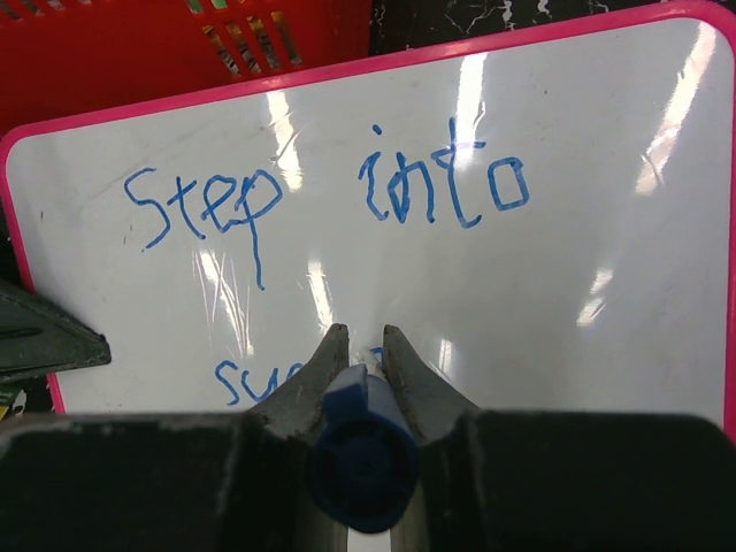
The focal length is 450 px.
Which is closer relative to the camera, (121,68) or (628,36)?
(628,36)

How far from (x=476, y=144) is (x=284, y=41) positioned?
0.540 feet

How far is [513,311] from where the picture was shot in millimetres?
192

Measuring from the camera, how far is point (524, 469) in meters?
0.032

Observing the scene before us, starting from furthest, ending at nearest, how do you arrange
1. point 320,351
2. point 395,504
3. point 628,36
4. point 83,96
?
point 83,96 > point 628,36 > point 320,351 > point 395,504

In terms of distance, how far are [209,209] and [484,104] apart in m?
0.134

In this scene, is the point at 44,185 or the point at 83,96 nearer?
the point at 44,185

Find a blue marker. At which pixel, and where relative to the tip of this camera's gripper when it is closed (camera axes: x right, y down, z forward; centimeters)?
[362, 460], offset (0.0, 0.8, -8.1)

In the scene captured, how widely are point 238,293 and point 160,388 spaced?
0.076m

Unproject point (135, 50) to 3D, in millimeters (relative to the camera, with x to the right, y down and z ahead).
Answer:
(-154, -149, 288)

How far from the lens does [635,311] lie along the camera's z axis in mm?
181

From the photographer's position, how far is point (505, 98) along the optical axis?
0.177 metres

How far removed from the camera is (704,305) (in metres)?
0.175

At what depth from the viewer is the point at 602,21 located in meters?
0.165

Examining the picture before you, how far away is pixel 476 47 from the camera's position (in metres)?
0.176

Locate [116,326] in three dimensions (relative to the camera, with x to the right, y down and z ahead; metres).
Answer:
(-0.139, 0.025, 0.244)

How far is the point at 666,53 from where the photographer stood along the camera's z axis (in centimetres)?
16.2

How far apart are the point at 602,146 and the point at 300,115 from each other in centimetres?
12.4
